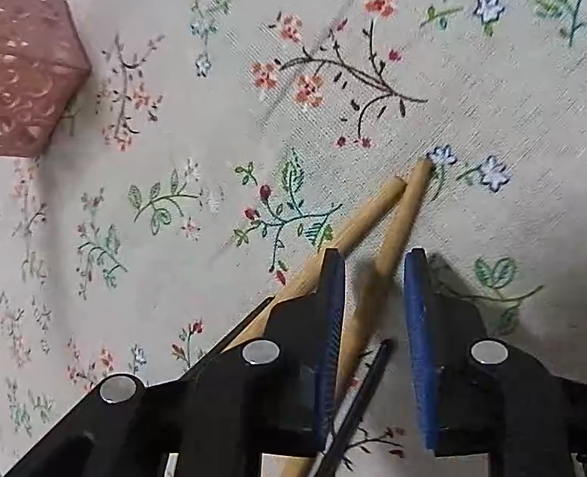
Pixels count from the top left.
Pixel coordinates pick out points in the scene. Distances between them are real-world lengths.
Query: Work out how far the spot at pixel <507, 199> is from the spot at pixel <571, 336>. Reply in plain English.
Result: Measured point to point, the spot at pixel <507, 199> and the spot at pixel <571, 336> are 0.042 metres apart.
Query: If I'm looking through this camera, how far away is the spot at pixel <571, 336>? Reply in plain English.
Result: From the lens, the spot at pixel <571, 336> is about 0.106 metres away.
Query: Give the 3D distance separating the spot at pixel <376, 214> and the spot at pixel <101, 81>. Reply in plain English.
Result: The straight-line distance between the spot at pixel <376, 214> and the spot at pixel <101, 81> is 0.146 metres.
Query: In terms of distance from the camera, by what margin does the spot at pixel <313, 231> exceed the spot at pixel <507, 199>? Reply in plain English.
Result: How much farther the spot at pixel <313, 231> is than the spot at pixel <507, 199> from the camera: 0.031 metres.
